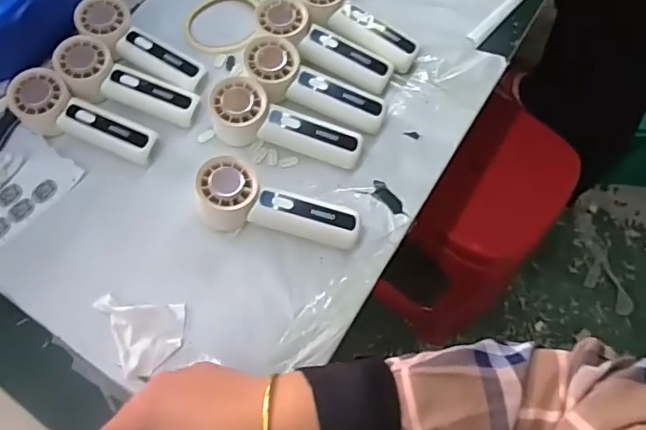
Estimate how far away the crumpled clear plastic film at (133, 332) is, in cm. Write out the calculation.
Edges: (92, 306), (185, 306)
Actual span ≈ 8.2 cm
Apparent span = 185 − 92 = 93 px
Focal length ≈ 510 px
Depth = focal length × actual span / apparent span = 510 × 8.2 / 93 = 45.0 cm
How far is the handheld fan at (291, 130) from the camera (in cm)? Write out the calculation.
Edges: (210, 92), (354, 168)
Actual span ≈ 16.4 cm
Apparent span = √((354 − 210)² + (168 − 92)²) = 163 px
Depth = focal length × actual span / apparent span = 510 × 16.4 / 163 = 51.3 cm
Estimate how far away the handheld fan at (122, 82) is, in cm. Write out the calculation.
Edges: (55, 48), (191, 124)
Actual span ≈ 16.4 cm
Apparent span = √((191 − 55)² + (124 − 48)²) = 156 px
Depth = focal length × actual span / apparent span = 510 × 16.4 / 156 = 53.6 cm
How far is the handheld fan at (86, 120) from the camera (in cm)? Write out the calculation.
Edges: (11, 81), (147, 164)
Actual span ≈ 16.4 cm
Apparent span = √((147 − 11)² + (164 − 81)²) = 159 px
Depth = focal length × actual span / apparent span = 510 × 16.4 / 159 = 52.6 cm
